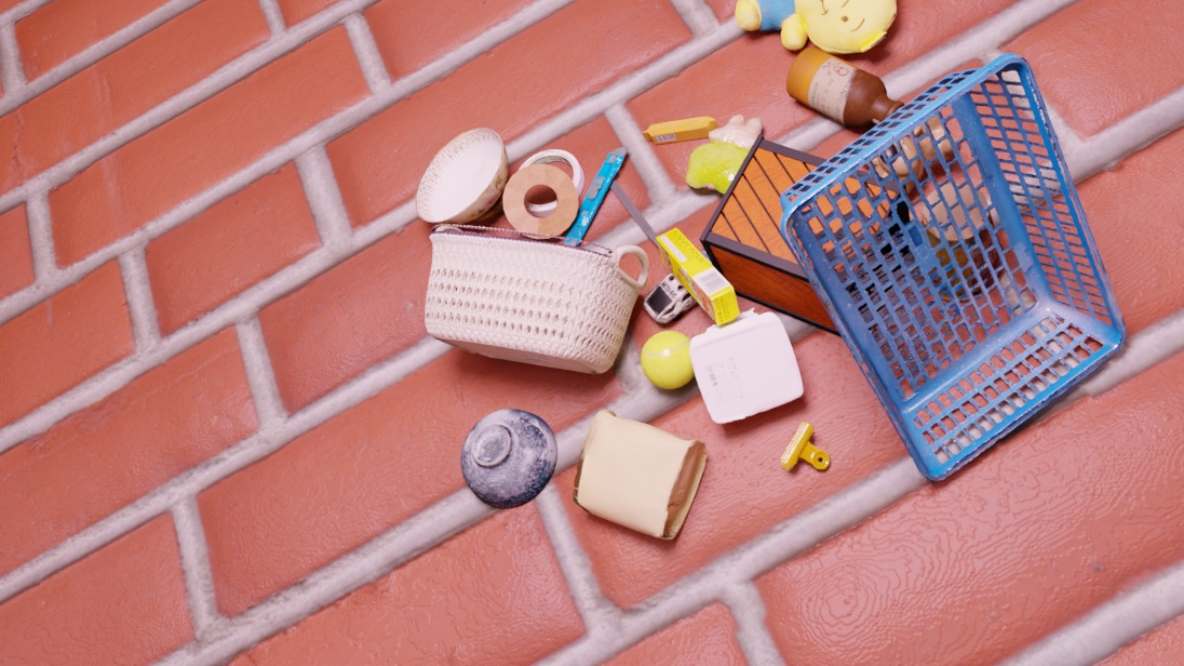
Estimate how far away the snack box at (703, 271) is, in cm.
110.6
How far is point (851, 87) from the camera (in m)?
1.169
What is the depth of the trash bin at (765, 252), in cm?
109.0
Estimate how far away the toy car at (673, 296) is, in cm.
116.6
